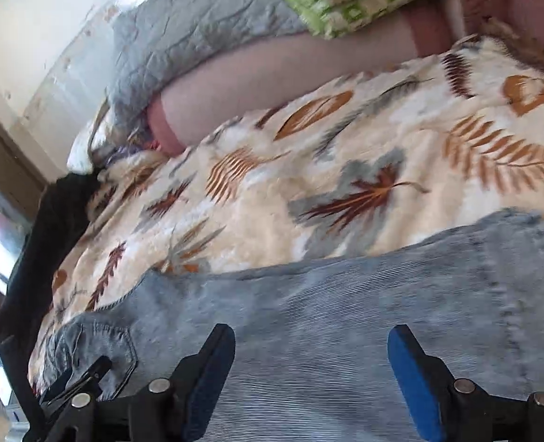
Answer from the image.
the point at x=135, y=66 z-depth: 60.6 cm
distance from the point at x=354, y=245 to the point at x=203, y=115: 56.4 cm
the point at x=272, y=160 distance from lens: 38.9 cm
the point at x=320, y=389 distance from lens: 16.6 cm
